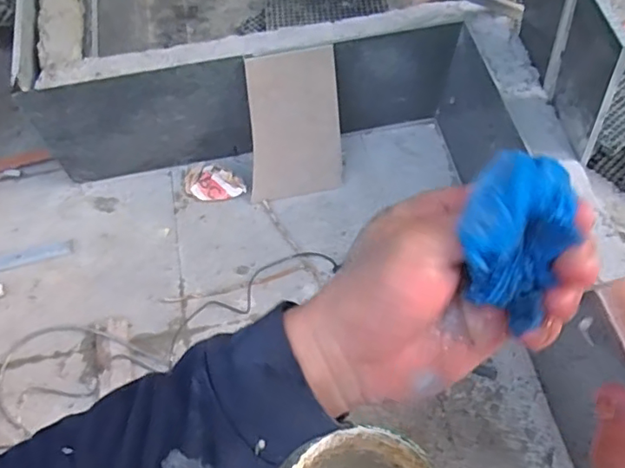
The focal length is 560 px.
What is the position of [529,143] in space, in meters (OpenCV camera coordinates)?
(0.477, -0.199, 1.233)

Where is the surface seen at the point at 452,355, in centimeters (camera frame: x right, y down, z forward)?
(6.3, 5.5, 25.3)

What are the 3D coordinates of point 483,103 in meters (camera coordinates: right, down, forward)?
(0.413, -0.317, 1.360)

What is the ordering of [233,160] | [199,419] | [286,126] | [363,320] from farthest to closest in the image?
[233,160] > [286,126] > [199,419] > [363,320]

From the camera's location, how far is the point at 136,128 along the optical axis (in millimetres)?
1437

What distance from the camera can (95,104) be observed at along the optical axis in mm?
1348

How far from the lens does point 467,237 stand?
0.219 meters

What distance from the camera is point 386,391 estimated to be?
248mm

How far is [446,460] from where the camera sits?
1295mm

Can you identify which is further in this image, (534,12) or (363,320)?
(534,12)

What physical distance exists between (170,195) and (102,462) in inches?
54.93

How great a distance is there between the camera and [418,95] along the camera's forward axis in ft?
5.072

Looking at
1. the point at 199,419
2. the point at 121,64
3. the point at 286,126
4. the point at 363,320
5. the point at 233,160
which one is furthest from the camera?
the point at 233,160

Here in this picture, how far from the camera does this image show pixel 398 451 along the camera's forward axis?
1.089m

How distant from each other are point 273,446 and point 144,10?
6.724 ft

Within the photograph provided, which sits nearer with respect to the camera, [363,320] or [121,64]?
[363,320]

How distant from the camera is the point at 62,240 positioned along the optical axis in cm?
154.5

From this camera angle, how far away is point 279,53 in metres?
1.338

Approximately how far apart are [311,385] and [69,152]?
1437 millimetres

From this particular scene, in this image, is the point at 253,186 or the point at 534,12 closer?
the point at 534,12

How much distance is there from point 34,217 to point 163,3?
3.263 ft

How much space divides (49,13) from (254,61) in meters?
0.569

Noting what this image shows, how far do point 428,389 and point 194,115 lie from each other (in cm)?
133.2
